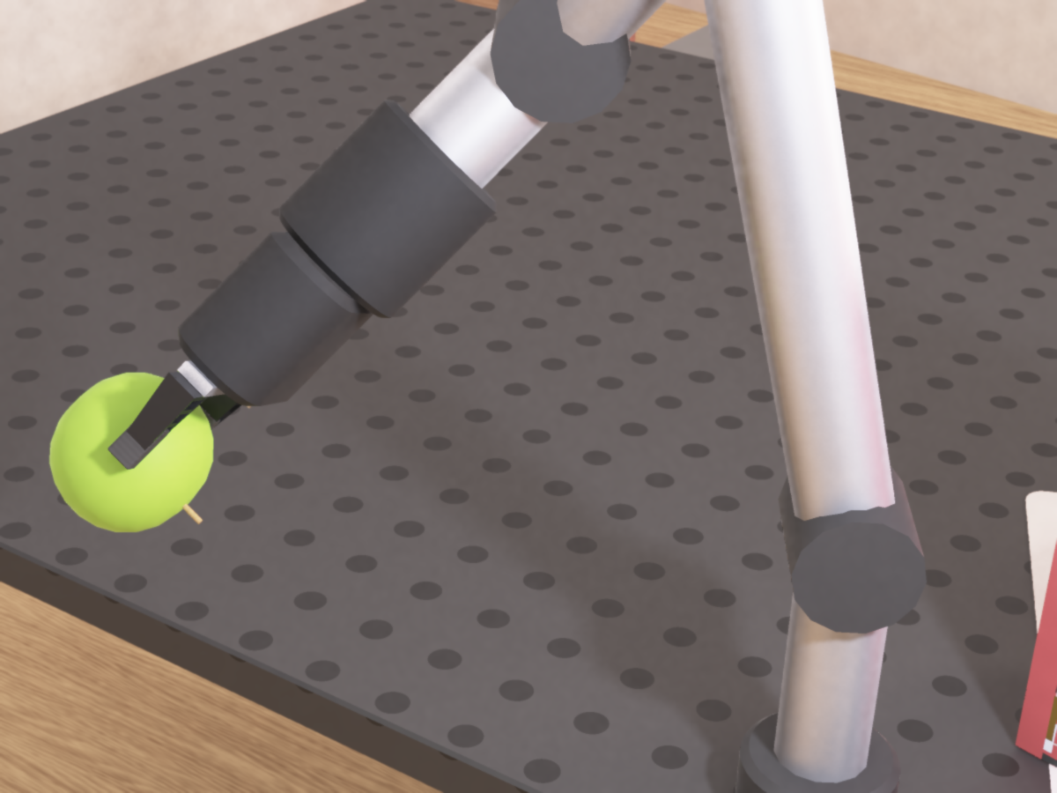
From the lens, the point at x=344, y=355 is about 130 centimetres away.
Judging by eye, the point at x=560, y=399 is 125 centimetres from the camera.
The distance from the point at x=560, y=399 to the point at x=344, y=355 is 16 centimetres.
